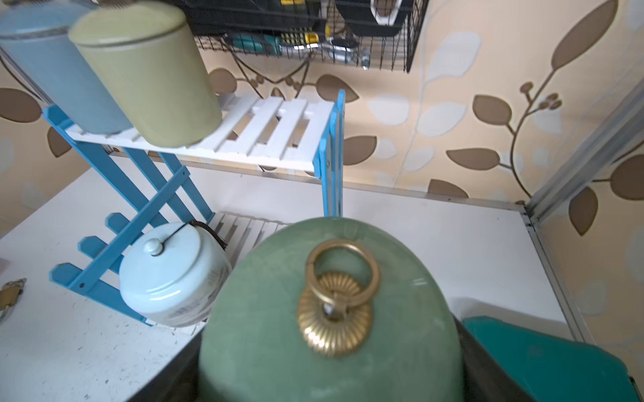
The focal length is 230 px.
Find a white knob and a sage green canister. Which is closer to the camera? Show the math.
White knob: at (153, 247), depth ≈ 29.0 cm
Sage green canister: at (132, 41), depth ≈ 15.6 cm
Comparison: 15.6 < 29.0
Closer to the camera: sage green canister
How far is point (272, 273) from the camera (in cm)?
7.7
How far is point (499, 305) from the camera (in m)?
0.386
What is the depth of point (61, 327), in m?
0.379
